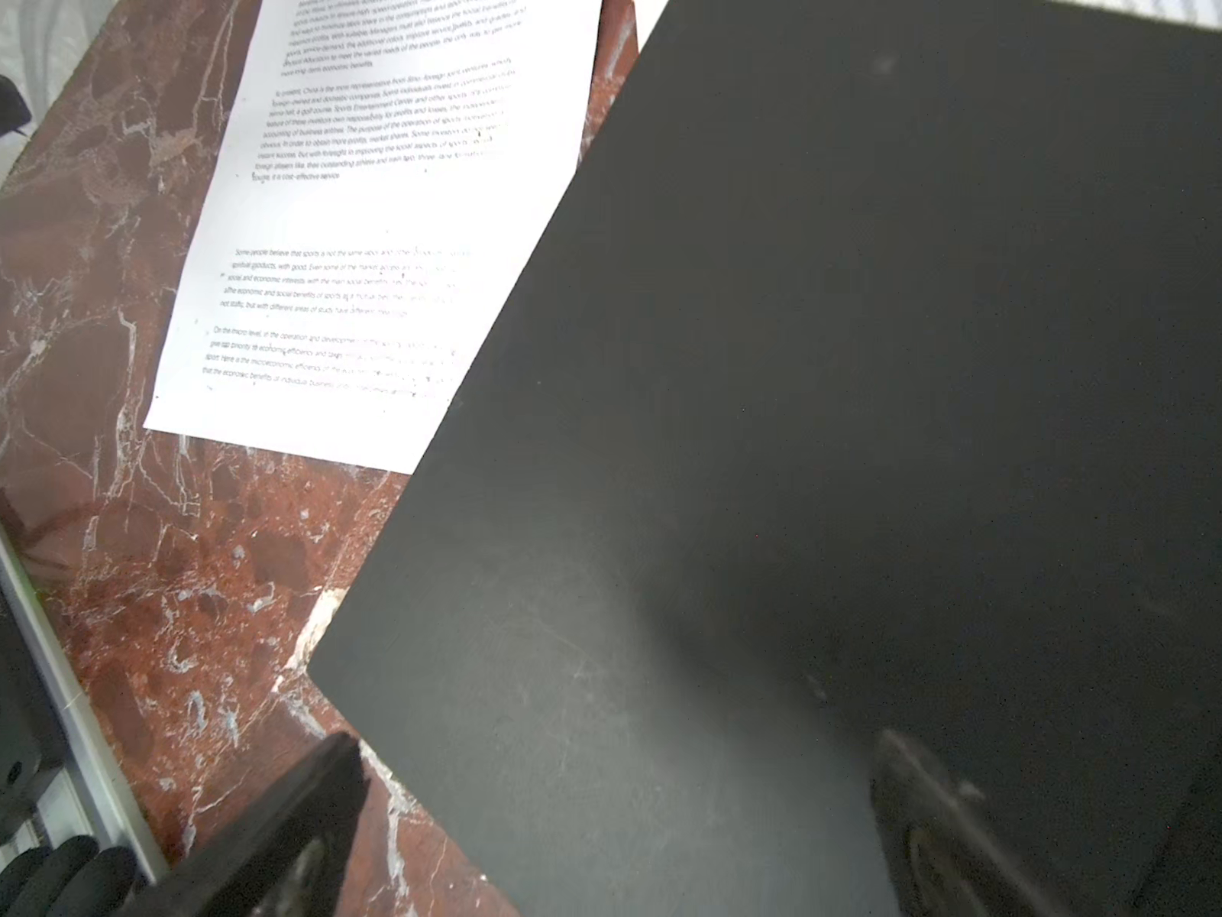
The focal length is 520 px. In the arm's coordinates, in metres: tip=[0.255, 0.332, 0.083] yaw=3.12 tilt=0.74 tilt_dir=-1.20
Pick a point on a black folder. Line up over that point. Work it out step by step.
Black folder: pixel (902, 431)
Where the gripper would land: (680, 684)
Offset right in the image ≈ 0.068 m
Offset up in the image ≈ 0.068 m
Image right, in the arm's axes = (cos(yaw), sin(yaw)) = (cos(3.12), sin(3.12)) = (-1.000, 0.022)
Image up, in the arm's axes = (-sin(yaw), cos(yaw)) = (-0.022, -1.000)
Move = offset right × image right + offset up × image up = 0.068 × (-1.000, 0.022) + 0.068 × (-0.022, -1.000) = (-0.069, -0.067) m
New position = tip + move = (0.255, 0.332) + (-0.069, -0.067) = (0.186, 0.265) m
Distance to move = √((-0.069)² + (-0.067)²) = 0.096 m
Already lined up (within 0.02 m)? 0.096 ≥ 0.02, so no
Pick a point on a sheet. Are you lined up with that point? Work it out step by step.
Sheet: pixel (398, 154)
Where the gripper would land: (680, 684)
Offset right in the image ≈ -0.120 m
Offset up in the image ≈ 0.205 m
Image right, in the arm's axes = (cos(yaw), sin(yaw)) = (cos(3.12), sin(3.12)) = (-1.000, 0.022)
Image up, in the arm's axes = (-sin(yaw), cos(yaw)) = (-0.022, -1.000)
Move = offset right × image right + offset up × image up = -0.120 × (-1.000, 0.022) + 0.205 × (-0.022, -1.000) = (0.115, -0.208) m
New position = tip + move = (0.255, 0.332) + (0.115, -0.208) = (0.370, 0.124) m
Distance to move = √(0.115² + (-0.208)²) = 0.238 m
Lined up (within 0.02 m)? 0.238 ≥ 0.02, so no
